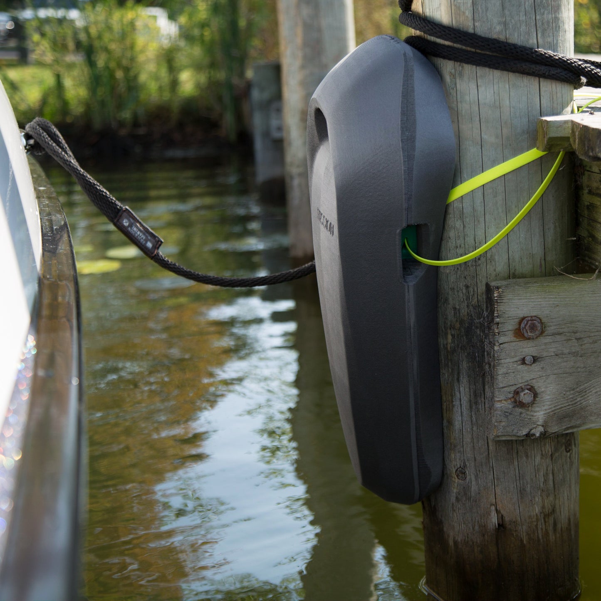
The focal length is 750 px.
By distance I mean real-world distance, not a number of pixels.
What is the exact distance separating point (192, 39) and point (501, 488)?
11654 mm

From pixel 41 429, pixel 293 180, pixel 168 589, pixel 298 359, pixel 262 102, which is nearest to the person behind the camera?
pixel 41 429

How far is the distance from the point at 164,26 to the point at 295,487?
13532mm

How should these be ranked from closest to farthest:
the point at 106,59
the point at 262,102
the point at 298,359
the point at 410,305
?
the point at 410,305 < the point at 298,359 < the point at 262,102 < the point at 106,59

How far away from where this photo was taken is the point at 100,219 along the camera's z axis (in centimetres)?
705

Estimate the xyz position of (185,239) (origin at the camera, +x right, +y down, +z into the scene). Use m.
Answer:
(-0.94, -0.49, 6.11)

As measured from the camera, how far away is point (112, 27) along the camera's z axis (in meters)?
11.6

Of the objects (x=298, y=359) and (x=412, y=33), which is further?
(x=298, y=359)

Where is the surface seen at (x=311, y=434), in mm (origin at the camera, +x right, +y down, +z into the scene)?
(46, 543, 3041)

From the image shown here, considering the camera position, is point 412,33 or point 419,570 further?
point 419,570

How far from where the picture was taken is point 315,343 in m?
3.97

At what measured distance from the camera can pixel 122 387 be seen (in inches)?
139

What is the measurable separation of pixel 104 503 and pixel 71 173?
1141 mm

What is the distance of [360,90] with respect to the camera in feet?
5.39

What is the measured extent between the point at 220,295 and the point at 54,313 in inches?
134

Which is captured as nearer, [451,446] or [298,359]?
[451,446]

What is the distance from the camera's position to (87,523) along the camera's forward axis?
8.23 ft

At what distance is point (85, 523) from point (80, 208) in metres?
5.58

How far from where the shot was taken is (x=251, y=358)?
3.78 metres

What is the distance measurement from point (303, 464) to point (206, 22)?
32.8 ft

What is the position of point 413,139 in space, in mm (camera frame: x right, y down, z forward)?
(236, -335, 1568)

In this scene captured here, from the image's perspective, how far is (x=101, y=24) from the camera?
453 inches

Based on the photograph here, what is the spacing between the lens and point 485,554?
1.83 meters
